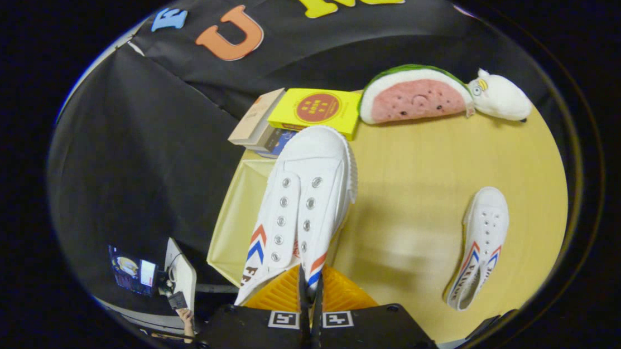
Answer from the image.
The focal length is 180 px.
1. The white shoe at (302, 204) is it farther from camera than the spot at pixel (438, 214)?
no
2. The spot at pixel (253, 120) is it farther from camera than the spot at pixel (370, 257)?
yes
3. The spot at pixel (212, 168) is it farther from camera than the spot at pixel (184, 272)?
yes
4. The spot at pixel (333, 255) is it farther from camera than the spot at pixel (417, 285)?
yes
